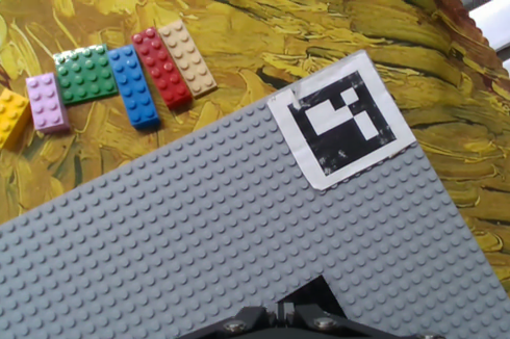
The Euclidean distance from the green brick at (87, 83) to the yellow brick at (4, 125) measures 5 centimetres.
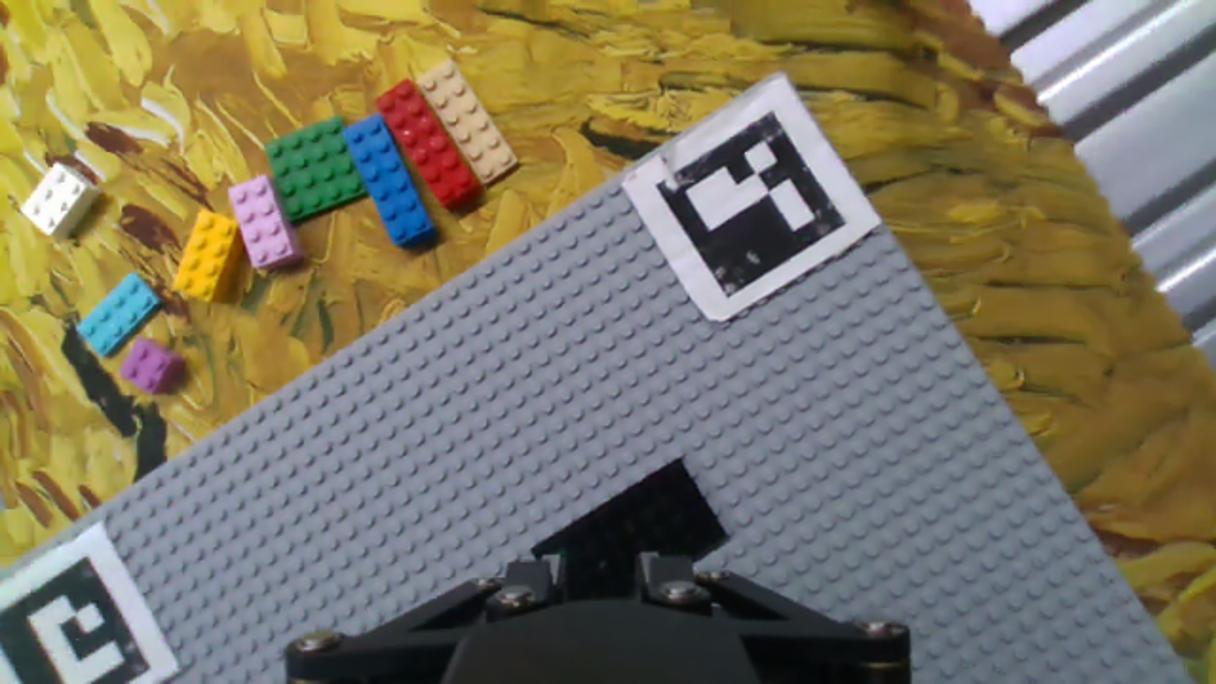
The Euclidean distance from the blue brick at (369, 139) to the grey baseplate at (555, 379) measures 11 centimetres.
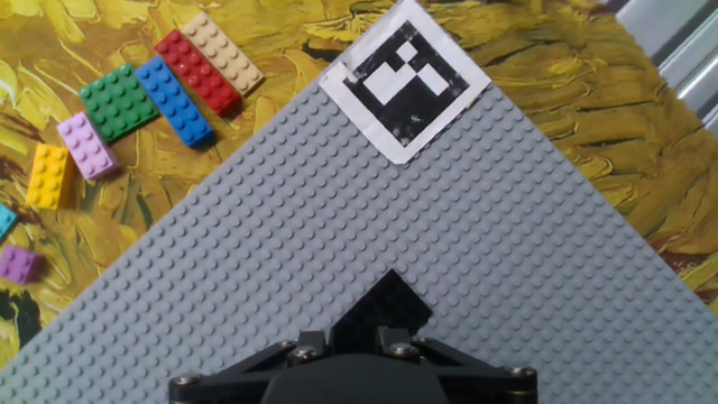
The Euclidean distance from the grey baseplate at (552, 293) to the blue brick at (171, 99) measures 23 centimetres.
